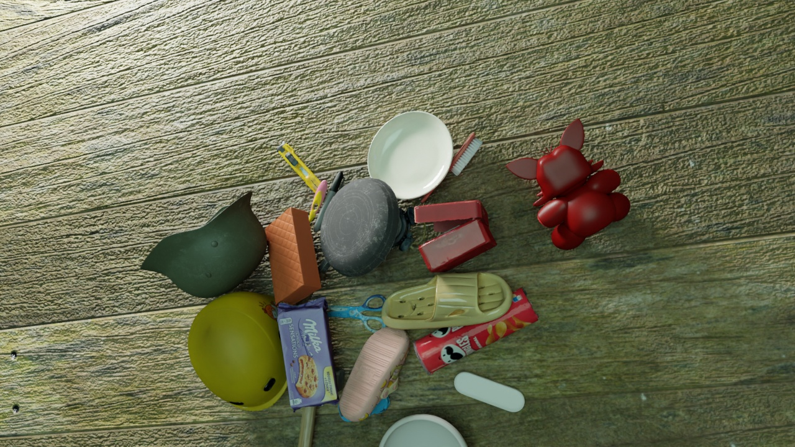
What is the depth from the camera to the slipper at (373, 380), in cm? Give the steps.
Opposite edges: (397, 329), (354, 421)
True size across the line of sight: about 19.8 cm
Size in pixels = sqrt((397 - 354)^2 + (421 - 329)^2) = 102 px
Focal length: about 570 px
Depth = focal length * true size / size in pixels = 570 * 19.8 / 102 = 110.6 cm
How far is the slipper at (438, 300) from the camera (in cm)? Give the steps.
Opposite edges: (382, 307), (512, 293)
True size across the line of sight: about 24.5 cm
Size in pixels = sqrt((512 - 382)^2 + (307 - 293)^2) = 131 px
Depth = focal length * true size / size in pixels = 570 * 24.5 / 131 = 106.6 cm
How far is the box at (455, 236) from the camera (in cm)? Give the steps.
Opposite edges: (418, 250), (494, 239)
True size across the line of sight: about 14.1 cm
Size in pixels = sqrt((494 - 418)^2 + (250 - 239)^2) = 77 px
Depth = focal length * true size / size in pixels = 570 * 14.1 / 77 = 104.4 cm
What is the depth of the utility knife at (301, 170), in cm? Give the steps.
Opposite edges: (280, 145), (317, 188)
True size across the line of sight: about 12.1 cm
Size in pixels = sqrt((317 - 280)^2 + (188 - 145)^2) = 57 px
Depth = focal length * true size / size in pixels = 570 * 12.1 / 57 = 121.0 cm
